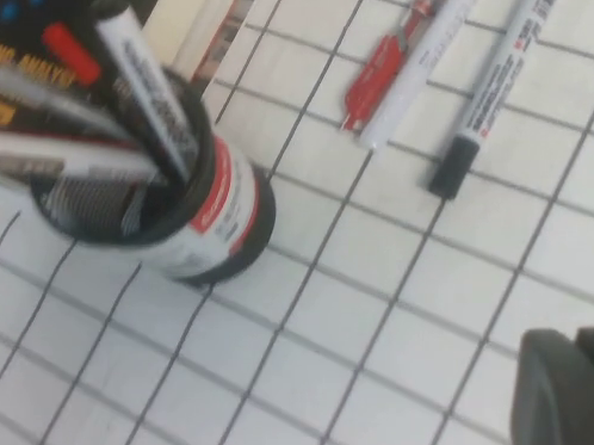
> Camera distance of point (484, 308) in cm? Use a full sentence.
In camera coordinates, point (484, 308) has a depth of 35.1 centimetres.
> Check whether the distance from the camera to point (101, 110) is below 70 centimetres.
yes
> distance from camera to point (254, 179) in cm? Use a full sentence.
Point (254, 179) sits 37.0 centimetres from the camera.
